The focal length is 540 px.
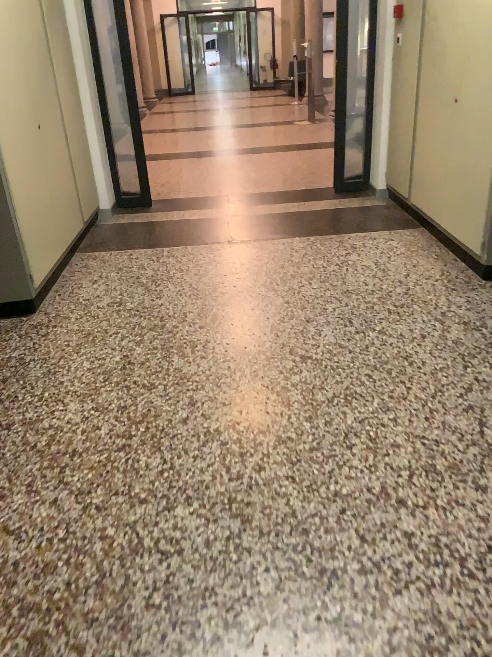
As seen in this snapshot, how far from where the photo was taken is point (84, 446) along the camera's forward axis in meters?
2.12

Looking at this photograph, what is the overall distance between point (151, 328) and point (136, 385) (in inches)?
21.6

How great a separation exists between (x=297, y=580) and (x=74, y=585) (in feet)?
2.09

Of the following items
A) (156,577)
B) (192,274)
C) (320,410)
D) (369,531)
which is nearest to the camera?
(156,577)

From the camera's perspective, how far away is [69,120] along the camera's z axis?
4.11 meters

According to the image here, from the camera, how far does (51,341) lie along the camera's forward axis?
291 cm

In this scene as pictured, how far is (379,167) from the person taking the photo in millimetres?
4918

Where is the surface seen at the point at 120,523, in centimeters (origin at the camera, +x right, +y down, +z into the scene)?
(-40, 65, 176)

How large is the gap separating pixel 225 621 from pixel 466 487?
899 millimetres

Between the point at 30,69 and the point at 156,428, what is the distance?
2375 mm

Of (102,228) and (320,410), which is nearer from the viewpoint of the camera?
(320,410)

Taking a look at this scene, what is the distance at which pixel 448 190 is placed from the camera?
3.55 metres

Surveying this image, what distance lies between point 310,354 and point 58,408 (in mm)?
1174

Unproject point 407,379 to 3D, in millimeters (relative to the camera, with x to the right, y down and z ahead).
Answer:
(713, 256, 2387)

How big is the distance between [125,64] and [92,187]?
1.12 metres

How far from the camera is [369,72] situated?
15.9 feet

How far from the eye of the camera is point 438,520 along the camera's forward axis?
5.54 feet

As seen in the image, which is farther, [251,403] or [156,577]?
[251,403]

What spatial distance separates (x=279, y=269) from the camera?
3.63 m

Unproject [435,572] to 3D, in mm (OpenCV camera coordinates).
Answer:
(536, 705, 1531)

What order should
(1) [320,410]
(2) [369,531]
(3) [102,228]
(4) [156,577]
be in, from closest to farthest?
(4) [156,577] → (2) [369,531] → (1) [320,410] → (3) [102,228]

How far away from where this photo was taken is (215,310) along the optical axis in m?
3.12
